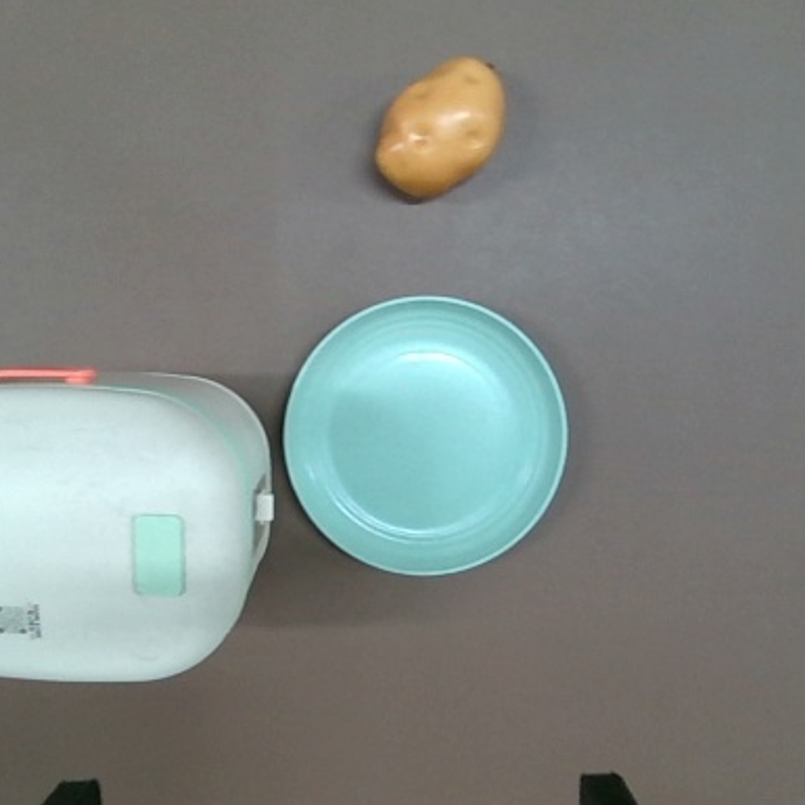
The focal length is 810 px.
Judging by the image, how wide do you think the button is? 2.7 cm
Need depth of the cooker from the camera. 41.0 cm
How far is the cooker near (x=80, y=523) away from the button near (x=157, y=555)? 4.2 cm
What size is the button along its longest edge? 4.4 cm
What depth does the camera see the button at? 41.5 cm
